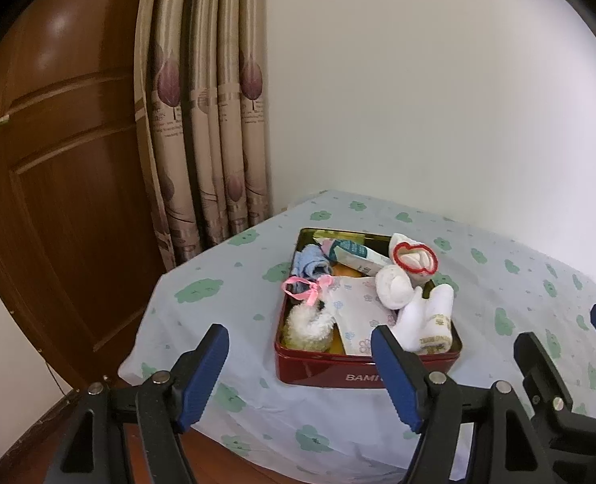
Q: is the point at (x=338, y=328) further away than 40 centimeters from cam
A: no
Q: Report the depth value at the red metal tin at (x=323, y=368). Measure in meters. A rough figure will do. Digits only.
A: 0.18
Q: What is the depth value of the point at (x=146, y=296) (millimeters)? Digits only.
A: 747
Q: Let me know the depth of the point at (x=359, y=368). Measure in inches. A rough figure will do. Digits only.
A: 7
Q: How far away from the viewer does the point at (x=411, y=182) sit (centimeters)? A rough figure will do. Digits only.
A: 63
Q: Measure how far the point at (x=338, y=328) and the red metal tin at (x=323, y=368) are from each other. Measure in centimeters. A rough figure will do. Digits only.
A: 4
